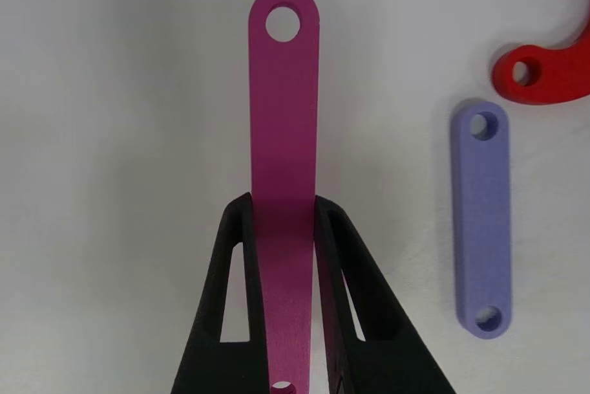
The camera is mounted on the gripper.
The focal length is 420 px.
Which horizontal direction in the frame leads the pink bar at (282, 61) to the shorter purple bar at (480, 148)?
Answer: right
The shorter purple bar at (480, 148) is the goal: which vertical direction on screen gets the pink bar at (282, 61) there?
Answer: down
